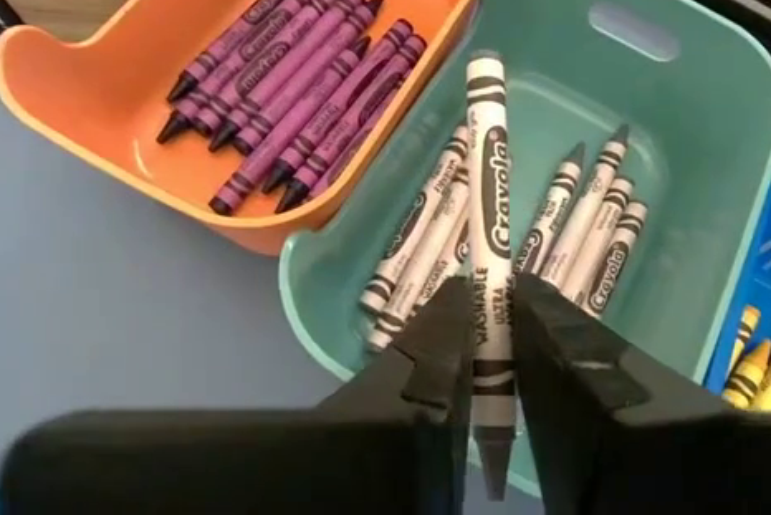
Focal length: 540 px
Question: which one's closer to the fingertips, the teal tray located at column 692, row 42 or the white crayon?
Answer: the white crayon

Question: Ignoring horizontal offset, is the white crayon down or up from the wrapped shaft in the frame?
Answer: up

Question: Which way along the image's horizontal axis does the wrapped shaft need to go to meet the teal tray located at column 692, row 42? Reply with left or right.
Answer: right

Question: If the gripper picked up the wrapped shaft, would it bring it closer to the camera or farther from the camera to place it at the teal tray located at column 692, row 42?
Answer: farther

